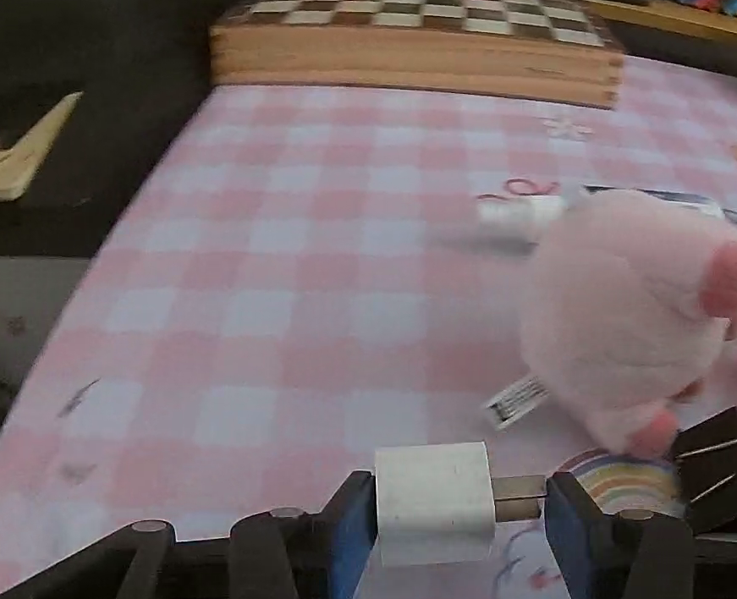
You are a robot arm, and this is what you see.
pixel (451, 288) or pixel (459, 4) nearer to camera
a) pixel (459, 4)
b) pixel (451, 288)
b) pixel (451, 288)
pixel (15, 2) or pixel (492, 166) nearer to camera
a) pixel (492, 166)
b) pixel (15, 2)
a) pixel (492, 166)
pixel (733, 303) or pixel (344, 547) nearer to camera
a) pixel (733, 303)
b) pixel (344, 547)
b) pixel (344, 547)
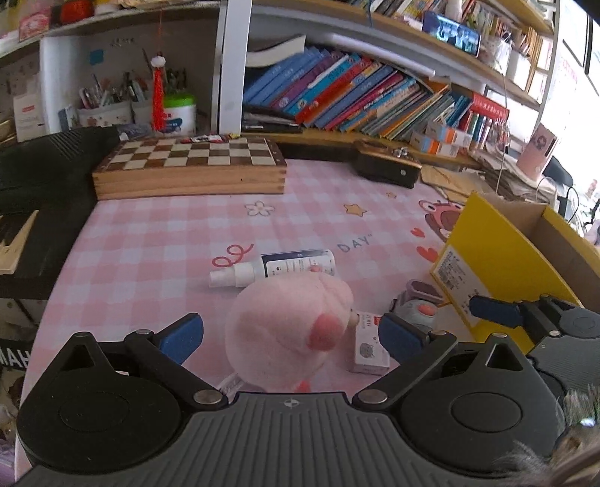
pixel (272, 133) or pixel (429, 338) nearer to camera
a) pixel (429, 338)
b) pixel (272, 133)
a) pixel (429, 338)
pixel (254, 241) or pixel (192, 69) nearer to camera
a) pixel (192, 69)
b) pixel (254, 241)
b) pixel (254, 241)
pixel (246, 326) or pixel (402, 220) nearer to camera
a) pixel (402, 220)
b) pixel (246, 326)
b) pixel (246, 326)
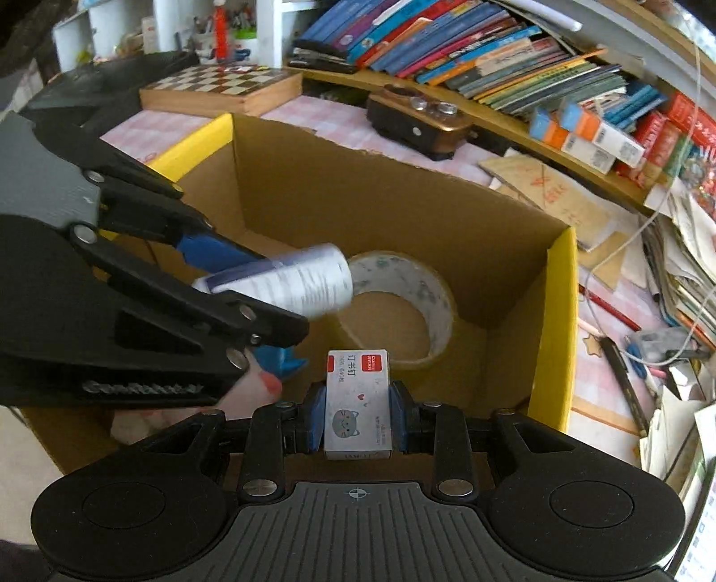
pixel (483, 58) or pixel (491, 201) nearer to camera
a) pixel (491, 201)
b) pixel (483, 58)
a) pixel (491, 201)
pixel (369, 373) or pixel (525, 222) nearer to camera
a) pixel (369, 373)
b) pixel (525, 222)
a) pixel (369, 373)
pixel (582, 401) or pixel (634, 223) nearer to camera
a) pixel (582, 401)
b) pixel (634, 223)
a) pixel (582, 401)
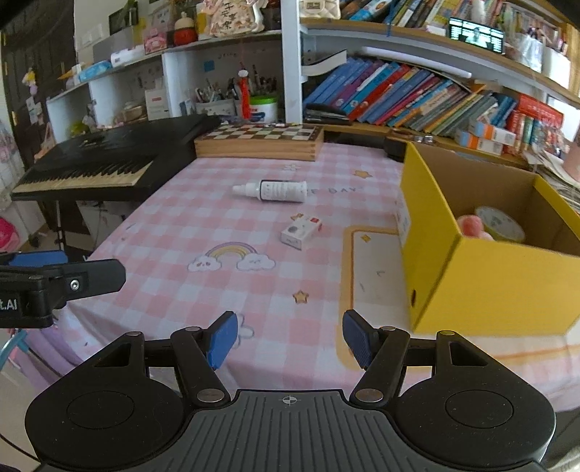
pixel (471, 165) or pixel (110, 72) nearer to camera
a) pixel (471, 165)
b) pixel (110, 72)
a) pixel (471, 165)
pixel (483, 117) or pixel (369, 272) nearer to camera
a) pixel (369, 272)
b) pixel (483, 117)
a) pixel (369, 272)
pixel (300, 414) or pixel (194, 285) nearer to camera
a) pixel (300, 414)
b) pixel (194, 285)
a) pixel (300, 414)
